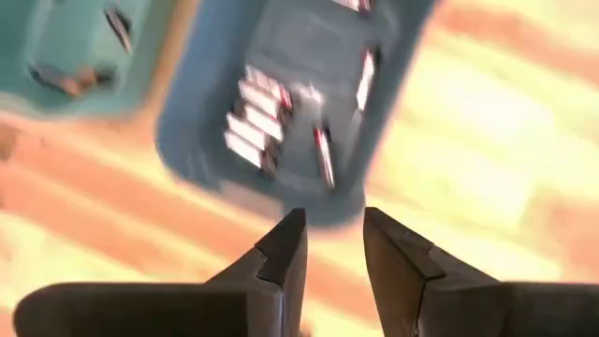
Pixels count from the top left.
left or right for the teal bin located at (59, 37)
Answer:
left
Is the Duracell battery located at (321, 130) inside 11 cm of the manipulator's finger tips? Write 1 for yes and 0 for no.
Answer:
0
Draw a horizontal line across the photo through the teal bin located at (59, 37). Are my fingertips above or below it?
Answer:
below
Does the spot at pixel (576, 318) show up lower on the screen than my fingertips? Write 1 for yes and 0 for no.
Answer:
1
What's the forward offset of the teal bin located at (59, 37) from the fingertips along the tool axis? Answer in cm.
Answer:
20.1
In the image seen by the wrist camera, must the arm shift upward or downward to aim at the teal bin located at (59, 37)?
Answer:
up
